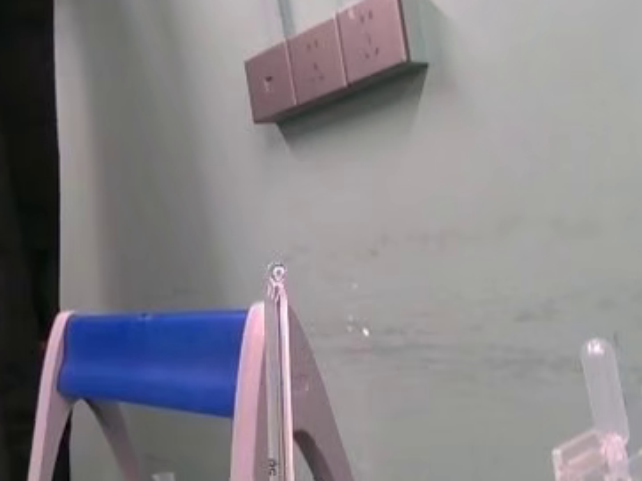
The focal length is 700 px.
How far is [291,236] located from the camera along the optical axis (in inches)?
37.78

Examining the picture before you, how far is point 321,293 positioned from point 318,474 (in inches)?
19.10

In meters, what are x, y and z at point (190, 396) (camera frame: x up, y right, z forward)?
(-0.105, -0.088, 0.460)

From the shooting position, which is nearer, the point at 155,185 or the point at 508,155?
the point at 508,155

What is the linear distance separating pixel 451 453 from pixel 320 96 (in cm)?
44.2

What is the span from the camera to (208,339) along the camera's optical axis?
18.11 inches

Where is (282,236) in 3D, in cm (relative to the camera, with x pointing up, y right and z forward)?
(0.5, -5.5, 97.5)

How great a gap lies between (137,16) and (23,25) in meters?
0.260

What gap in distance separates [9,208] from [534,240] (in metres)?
0.713

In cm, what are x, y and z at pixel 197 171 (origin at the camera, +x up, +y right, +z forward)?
(11.0, -19.7, 110.0)

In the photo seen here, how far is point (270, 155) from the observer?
3.205ft

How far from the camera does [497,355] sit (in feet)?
2.471

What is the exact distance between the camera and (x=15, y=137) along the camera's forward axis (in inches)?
48.32

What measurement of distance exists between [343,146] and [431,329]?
248 mm

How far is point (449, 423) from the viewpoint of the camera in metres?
0.803

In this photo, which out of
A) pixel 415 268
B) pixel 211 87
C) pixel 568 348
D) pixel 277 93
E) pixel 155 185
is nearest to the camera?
pixel 568 348

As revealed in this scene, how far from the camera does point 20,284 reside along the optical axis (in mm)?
969

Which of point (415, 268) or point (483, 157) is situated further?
point (415, 268)

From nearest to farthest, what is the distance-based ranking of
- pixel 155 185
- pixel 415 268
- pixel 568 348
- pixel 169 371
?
pixel 169 371
pixel 568 348
pixel 415 268
pixel 155 185

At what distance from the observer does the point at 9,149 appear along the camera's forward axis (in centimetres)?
121.6

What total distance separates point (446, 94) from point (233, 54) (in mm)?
374

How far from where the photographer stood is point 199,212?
110.6 cm
